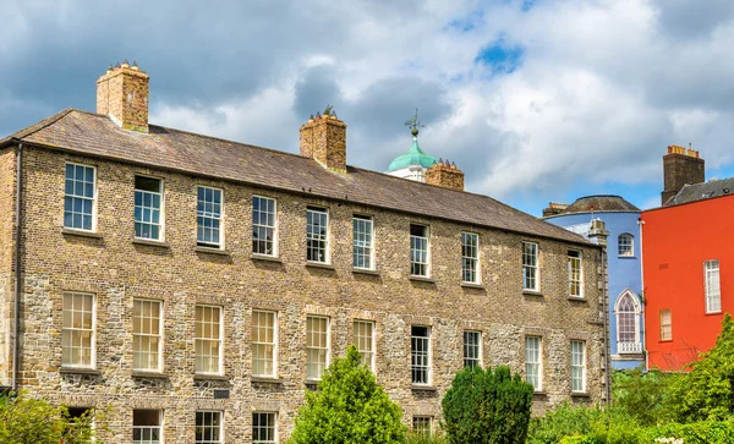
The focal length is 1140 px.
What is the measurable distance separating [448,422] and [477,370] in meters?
1.74

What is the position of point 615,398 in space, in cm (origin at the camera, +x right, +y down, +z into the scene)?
(978, 692, 4494)

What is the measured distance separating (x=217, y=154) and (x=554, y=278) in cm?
1461

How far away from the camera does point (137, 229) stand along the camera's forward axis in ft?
102

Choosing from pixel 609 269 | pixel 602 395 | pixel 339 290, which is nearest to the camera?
pixel 339 290

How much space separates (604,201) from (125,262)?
108ft

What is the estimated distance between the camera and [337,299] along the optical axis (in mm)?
35438

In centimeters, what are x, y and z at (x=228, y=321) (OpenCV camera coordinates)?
(-396, 283, 3262)

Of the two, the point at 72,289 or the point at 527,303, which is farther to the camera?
the point at 527,303

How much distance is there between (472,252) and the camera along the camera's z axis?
40.1 metres

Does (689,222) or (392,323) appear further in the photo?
(689,222)

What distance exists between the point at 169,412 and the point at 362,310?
25.6ft

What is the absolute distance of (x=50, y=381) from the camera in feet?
93.1

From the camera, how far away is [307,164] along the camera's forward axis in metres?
38.5

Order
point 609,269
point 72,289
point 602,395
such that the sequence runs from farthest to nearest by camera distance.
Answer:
point 609,269, point 602,395, point 72,289

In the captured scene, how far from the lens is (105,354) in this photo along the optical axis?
29625 mm

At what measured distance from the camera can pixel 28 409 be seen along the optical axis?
21297 mm

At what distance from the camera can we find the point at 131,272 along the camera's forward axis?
30.6 metres

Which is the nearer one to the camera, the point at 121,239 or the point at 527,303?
the point at 121,239

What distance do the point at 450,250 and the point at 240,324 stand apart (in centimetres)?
931

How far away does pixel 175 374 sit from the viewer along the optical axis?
3105 cm

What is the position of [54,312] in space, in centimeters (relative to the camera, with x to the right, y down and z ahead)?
(-788, 228, 2884)

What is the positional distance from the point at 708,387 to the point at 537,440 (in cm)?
549
